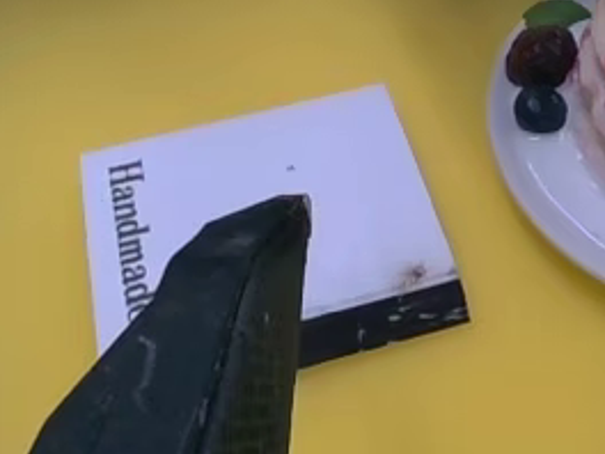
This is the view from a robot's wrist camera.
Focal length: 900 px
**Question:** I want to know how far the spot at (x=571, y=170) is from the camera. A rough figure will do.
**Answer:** Close to 9 in.

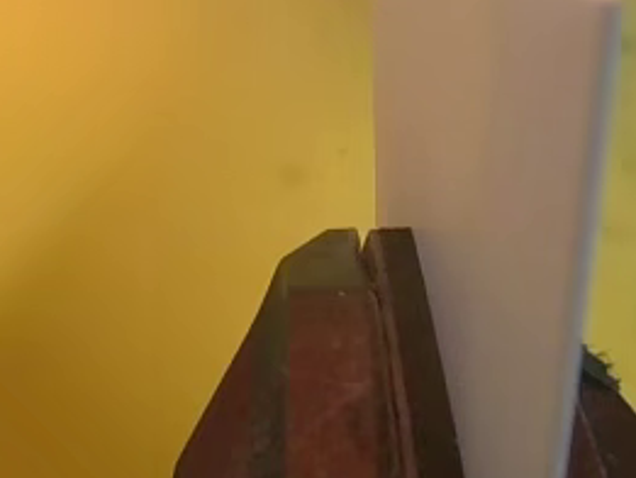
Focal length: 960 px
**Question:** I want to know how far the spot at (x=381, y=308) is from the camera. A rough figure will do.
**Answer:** Close to 3 in.

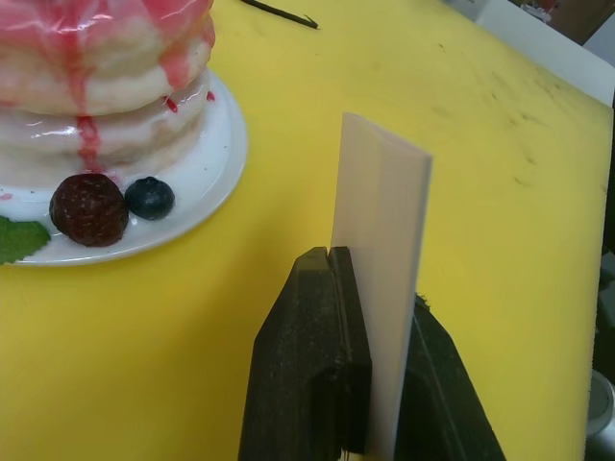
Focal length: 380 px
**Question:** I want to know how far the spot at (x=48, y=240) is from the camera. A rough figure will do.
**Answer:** Close to 4 in.

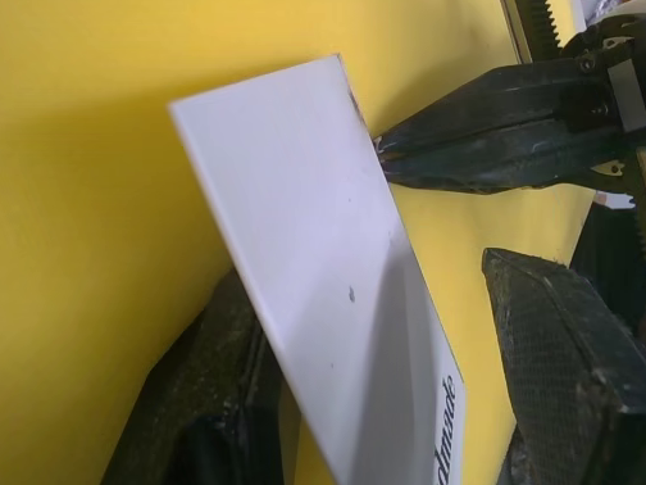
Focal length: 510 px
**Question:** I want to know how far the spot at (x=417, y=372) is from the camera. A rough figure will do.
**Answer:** Close to 3 in.

